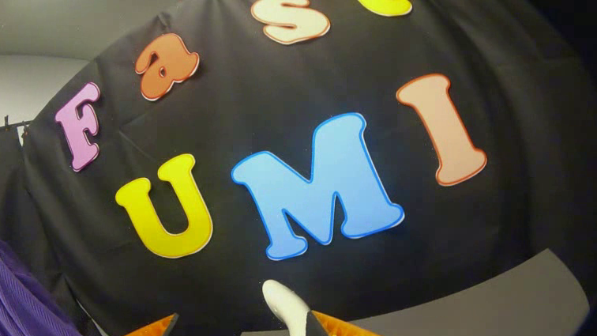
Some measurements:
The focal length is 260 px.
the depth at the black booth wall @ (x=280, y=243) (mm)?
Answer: The camera is 612 mm from the black booth wall @ (x=280, y=243).
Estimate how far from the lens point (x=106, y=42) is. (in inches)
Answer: Its depth is about 68.1 in.
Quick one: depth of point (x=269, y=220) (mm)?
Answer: Point (x=269, y=220) sits about 617 mm away.
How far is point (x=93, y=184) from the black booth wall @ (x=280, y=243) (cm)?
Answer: ~65.4 cm
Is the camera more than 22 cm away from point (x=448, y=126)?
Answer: Yes.
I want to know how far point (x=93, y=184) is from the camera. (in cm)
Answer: It's 66.1 cm away.
